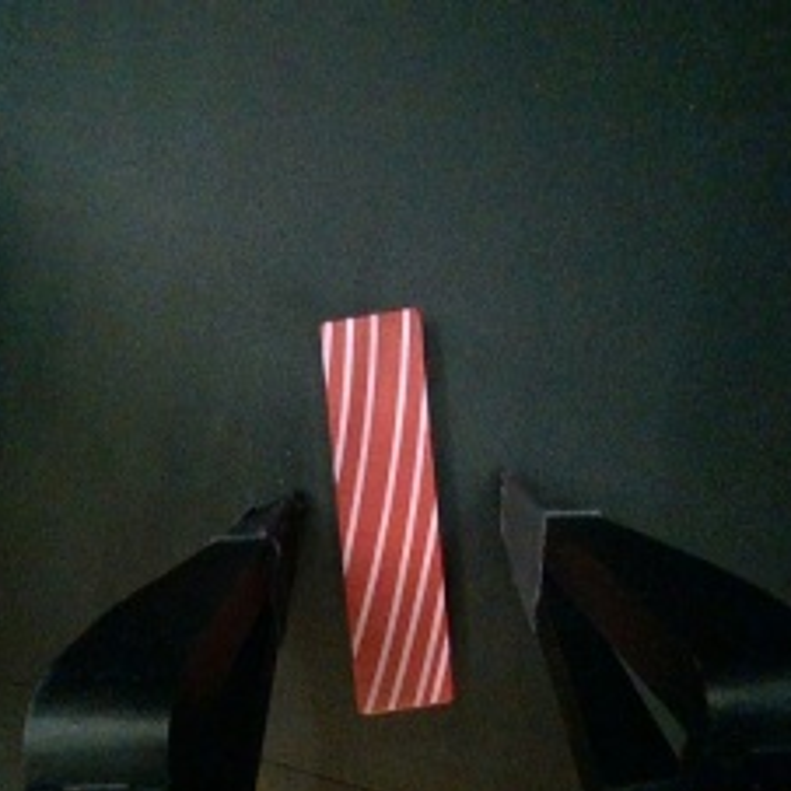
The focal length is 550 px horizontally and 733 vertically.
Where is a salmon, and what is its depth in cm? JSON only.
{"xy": [386, 509], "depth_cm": 14.4}
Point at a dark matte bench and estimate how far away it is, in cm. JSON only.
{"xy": [131, 211], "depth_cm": 16.1}
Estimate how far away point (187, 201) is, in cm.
15.9
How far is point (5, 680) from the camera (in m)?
0.17
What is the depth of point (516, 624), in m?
0.16
